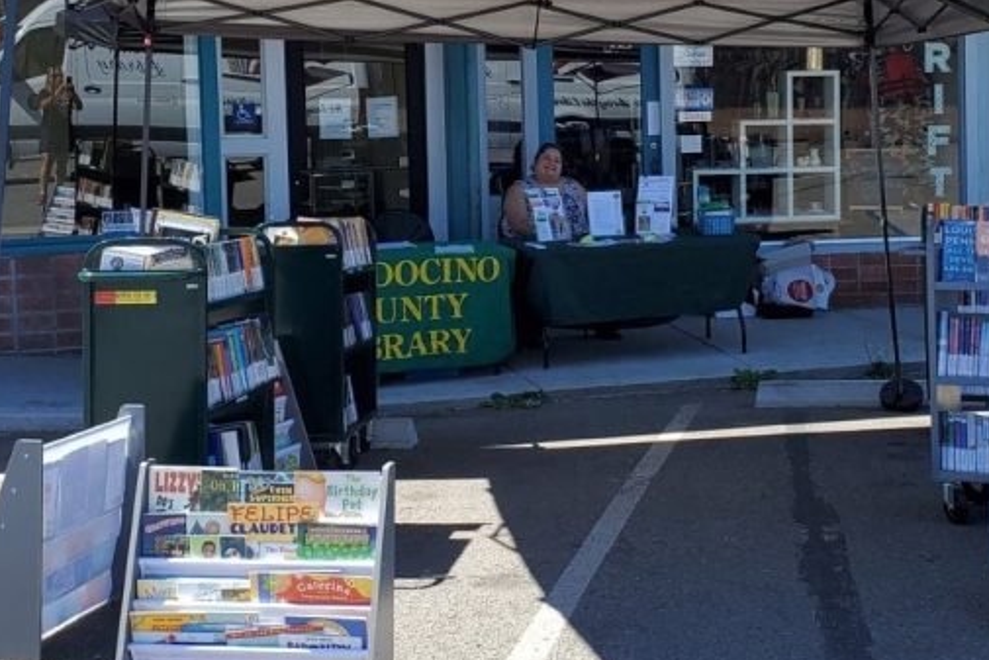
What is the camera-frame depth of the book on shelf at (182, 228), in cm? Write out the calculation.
Edges: (152, 221), (220, 231)
Physical size across the view ≈ 31.0 cm
Apparent size = sqrt((220 - 152)^2 + (231 - 221)^2) = 69 px
Focal length ≈ 1630 px
Depth = focal length * physical size / apparent size = 1630 * 31.0 / 69 = 732.3 cm
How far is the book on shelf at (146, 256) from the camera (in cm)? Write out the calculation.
Edges: (99, 257), (192, 257)
Physical size across the view ≈ 35.7 cm
Apparent size = 192 - 99 = 93 px
Depth = focal length * physical size / apparent size = 1630 * 35.7 / 93 = 625.7 cm
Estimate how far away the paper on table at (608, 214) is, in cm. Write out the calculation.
Edges: (606, 190), (606, 238)
Physical size across the view ≈ 30.6 cm
Apparent size = 238 - 190 = 48 px
Depth = focal length * physical size / apparent size = 1630 * 30.6 / 48 = 1039.1 cm
